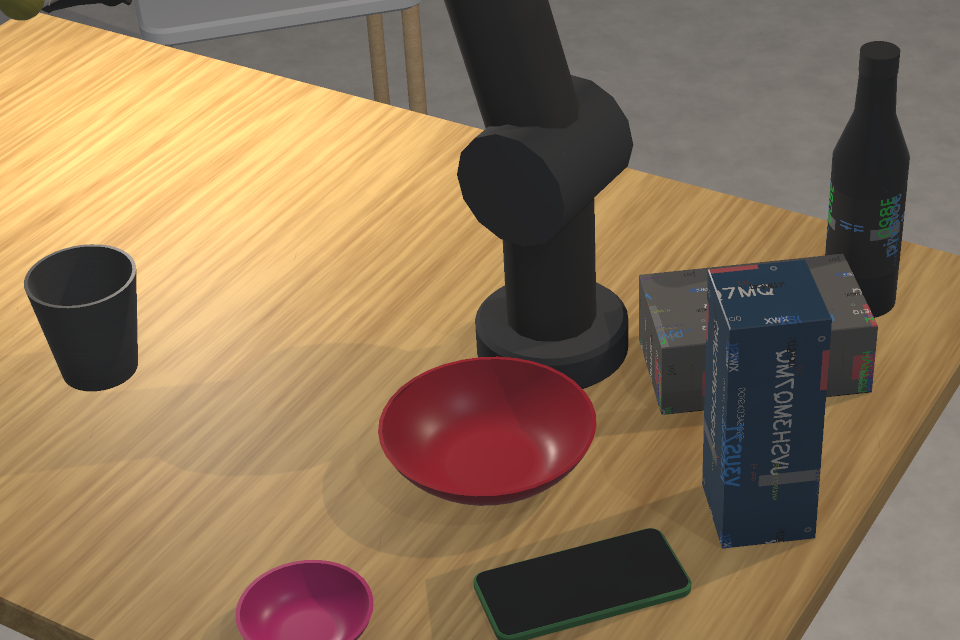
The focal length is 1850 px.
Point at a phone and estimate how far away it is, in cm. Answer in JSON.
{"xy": [581, 585], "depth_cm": 127.4}
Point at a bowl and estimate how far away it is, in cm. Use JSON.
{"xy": [487, 429], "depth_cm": 142.1}
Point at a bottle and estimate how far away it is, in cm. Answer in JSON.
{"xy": [871, 181], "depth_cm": 143.9}
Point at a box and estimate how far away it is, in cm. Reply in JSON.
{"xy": [764, 402], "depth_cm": 123.2}
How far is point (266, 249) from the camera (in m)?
1.645
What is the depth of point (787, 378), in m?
1.222
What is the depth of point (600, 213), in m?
1.664
